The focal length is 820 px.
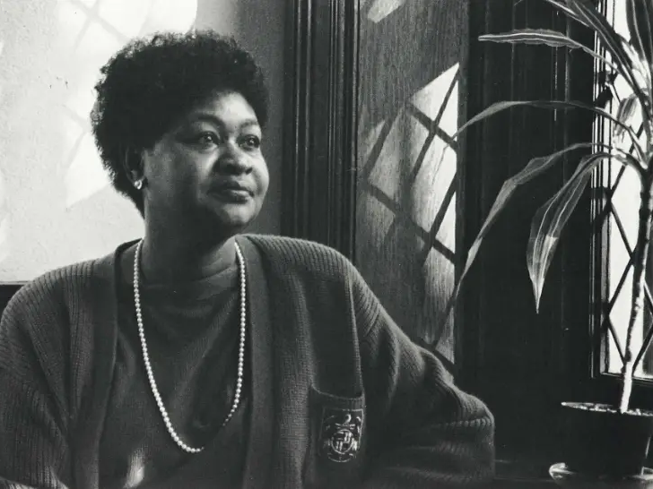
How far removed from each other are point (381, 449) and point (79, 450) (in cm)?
43

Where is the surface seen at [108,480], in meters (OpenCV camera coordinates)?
(-0.28, 0.31, 1.08)

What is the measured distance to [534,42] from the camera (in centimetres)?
152

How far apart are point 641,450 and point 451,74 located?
91 centimetres

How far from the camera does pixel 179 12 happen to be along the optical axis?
1.61 metres

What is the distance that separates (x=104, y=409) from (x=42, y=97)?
0.68 m

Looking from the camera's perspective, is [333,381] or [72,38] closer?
[333,381]

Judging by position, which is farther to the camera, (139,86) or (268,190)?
(268,190)

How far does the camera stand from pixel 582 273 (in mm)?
1728

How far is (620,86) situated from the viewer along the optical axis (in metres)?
1.71

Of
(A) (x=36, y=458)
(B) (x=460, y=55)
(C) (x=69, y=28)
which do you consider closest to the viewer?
(A) (x=36, y=458)

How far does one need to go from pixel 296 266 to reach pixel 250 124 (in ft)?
0.76

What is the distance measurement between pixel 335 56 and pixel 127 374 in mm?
906

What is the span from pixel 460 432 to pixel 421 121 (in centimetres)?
86

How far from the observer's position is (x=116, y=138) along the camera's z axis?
1166 millimetres

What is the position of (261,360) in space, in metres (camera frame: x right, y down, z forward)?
(-0.09, 0.16, 1.13)

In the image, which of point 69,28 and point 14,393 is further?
point 69,28

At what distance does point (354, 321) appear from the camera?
1.20 meters

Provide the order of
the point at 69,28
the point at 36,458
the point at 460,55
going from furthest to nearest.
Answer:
the point at 460,55
the point at 69,28
the point at 36,458

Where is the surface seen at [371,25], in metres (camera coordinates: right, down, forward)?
(0.10, -0.48, 1.78)

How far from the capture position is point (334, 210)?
1.73m

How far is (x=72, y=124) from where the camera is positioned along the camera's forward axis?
1.52 meters

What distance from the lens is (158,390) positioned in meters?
1.09
